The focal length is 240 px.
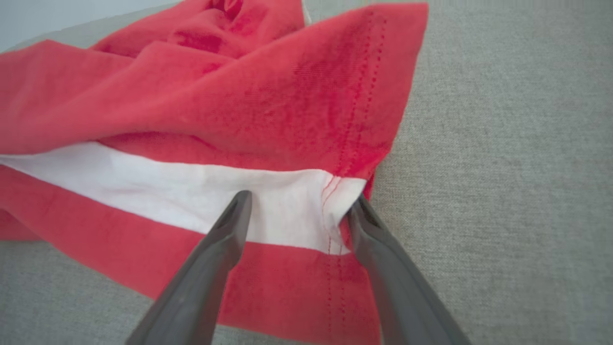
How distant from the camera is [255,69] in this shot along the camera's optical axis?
9.3 centimetres

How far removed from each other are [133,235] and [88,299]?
44 millimetres

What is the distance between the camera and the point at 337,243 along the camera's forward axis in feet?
0.37

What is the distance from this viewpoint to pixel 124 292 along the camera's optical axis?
0.421ft

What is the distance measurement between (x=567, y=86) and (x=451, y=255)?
133 millimetres

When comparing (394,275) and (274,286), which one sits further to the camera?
(274,286)

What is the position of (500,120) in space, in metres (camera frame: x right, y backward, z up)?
(0.108, -0.128, 0.040)

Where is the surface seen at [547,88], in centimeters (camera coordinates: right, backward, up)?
(14.4, -13.3, 6.1)

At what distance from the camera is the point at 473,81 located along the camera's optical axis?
144 mm

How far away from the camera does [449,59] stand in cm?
15.5

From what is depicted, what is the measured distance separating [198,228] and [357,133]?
98 millimetres

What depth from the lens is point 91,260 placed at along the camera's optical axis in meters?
0.14

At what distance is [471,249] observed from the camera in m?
0.10

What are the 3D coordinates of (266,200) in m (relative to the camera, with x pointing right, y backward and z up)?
(-0.021, -0.122, -0.005)

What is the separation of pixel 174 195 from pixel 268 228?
57mm

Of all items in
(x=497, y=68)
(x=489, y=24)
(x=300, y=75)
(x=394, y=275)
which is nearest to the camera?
(x=394, y=275)

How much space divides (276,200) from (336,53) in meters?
0.07

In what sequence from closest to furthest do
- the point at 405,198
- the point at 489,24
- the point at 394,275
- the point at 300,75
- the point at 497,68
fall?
the point at 394,275 < the point at 300,75 < the point at 405,198 < the point at 497,68 < the point at 489,24

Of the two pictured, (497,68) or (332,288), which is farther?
(497,68)

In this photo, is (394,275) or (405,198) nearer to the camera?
(394,275)

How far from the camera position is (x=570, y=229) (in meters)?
0.10

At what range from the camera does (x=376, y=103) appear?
97mm
